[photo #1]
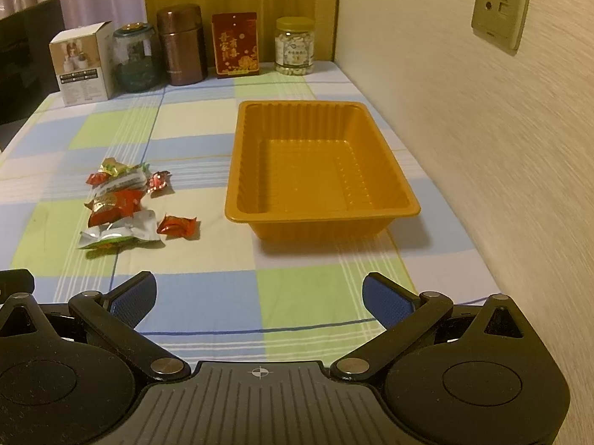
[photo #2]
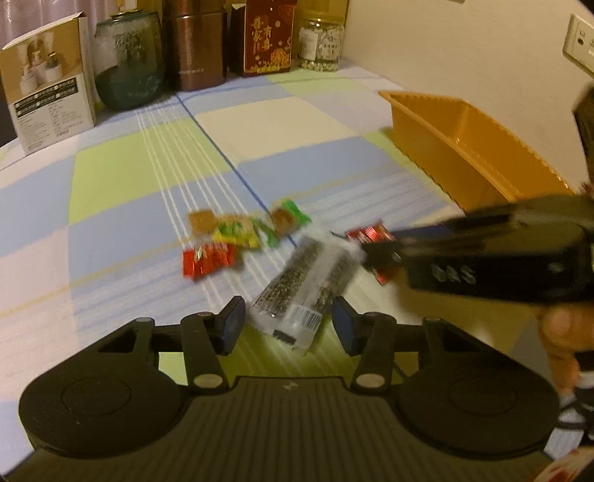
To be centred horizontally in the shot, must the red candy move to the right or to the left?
Right.
